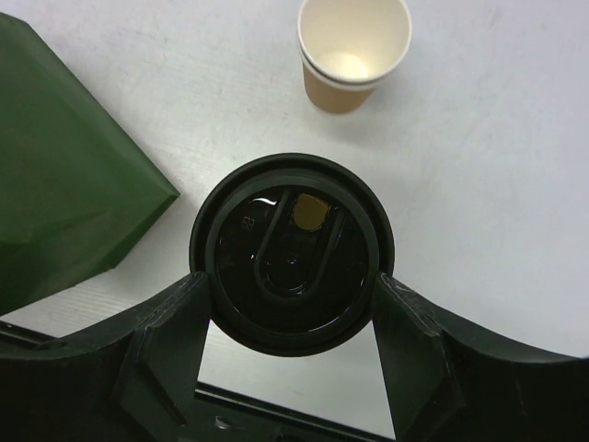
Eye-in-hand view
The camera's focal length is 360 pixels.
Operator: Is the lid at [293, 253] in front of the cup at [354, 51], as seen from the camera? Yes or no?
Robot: yes
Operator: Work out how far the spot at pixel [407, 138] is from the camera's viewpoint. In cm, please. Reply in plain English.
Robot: The estimated depth of the spot at pixel [407, 138] from the camera is 37.4 centimetres.
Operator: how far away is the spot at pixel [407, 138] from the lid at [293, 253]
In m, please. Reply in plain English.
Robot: The distance of the lid at [293, 253] from the spot at pixel [407, 138] is about 0.272 metres.
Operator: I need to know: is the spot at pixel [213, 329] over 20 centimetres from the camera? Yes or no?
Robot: yes
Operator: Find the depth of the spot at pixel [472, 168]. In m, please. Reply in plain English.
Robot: The camera is separated from the spot at pixel [472, 168] by 0.373 metres.
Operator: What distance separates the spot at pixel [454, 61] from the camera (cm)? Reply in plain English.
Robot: From the viewpoint of this photo, the spot at pixel [454, 61] is 38.7 centimetres away.
